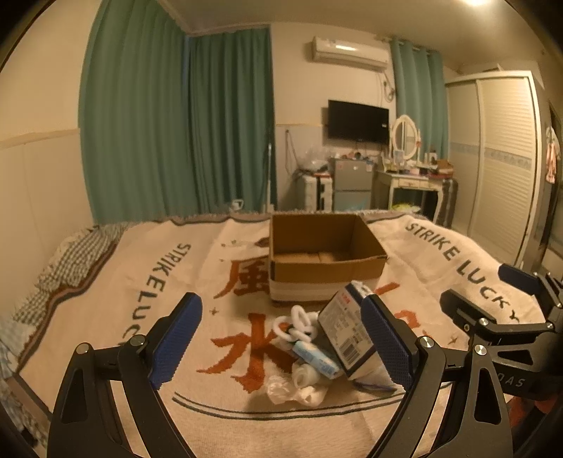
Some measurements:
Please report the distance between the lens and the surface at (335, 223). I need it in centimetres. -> 47.3 cm
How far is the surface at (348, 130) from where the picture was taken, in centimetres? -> 196.0 cm
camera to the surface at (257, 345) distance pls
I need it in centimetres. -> 28.7 cm
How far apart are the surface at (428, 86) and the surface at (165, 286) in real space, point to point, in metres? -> 3.047 m
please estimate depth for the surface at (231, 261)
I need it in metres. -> 0.486 m
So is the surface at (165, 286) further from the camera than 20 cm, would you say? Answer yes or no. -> Yes
